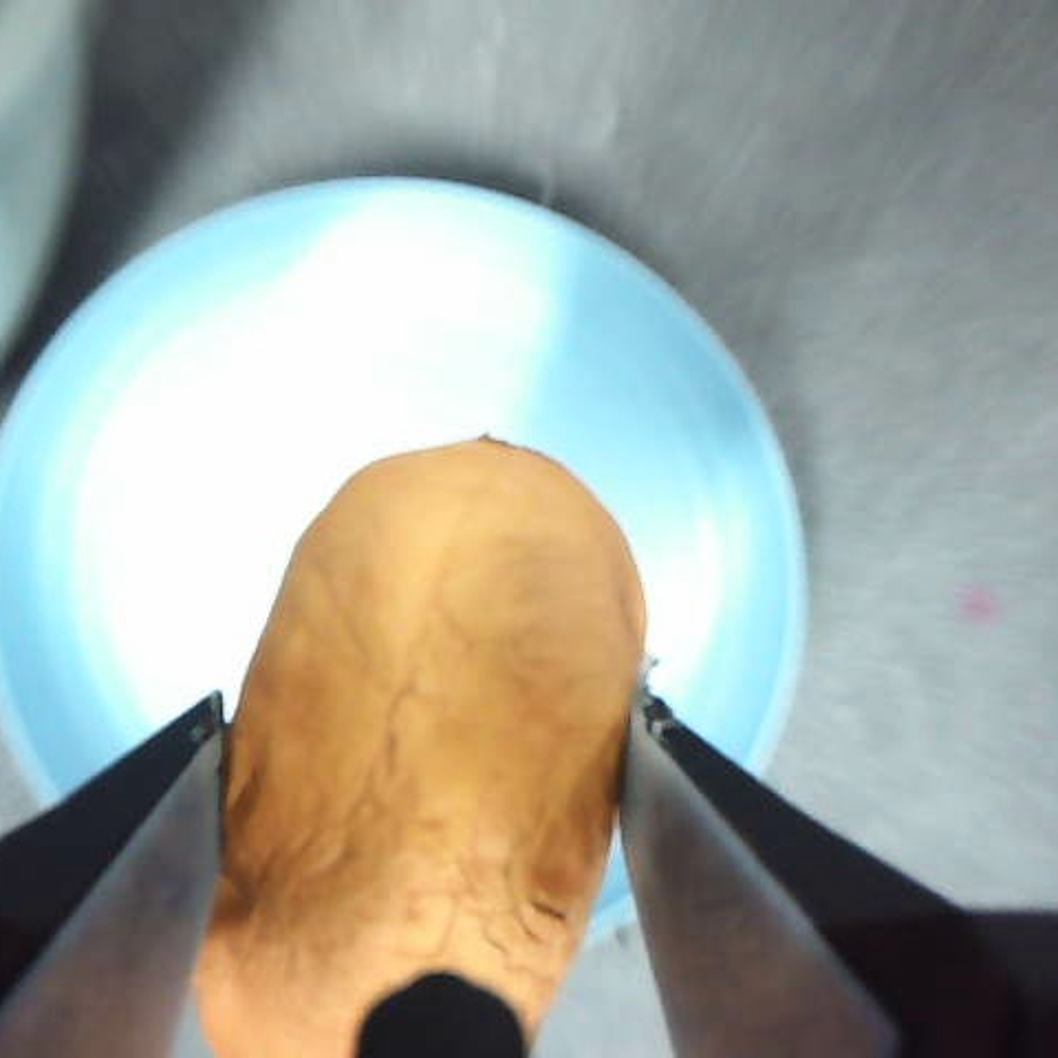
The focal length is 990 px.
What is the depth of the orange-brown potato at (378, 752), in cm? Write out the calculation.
Actual size ≈ 4.6 cm
Edges: (235, 728), (617, 792)
Size in the image = √((617 − 235)² + (792 − 728)²) = 387 px
Distance from the camera = focal length × actual size / size in the image = 990 × 4.6 / 387 = 11.8 cm
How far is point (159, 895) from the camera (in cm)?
10.0
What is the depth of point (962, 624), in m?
0.277
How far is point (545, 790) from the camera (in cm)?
10.9
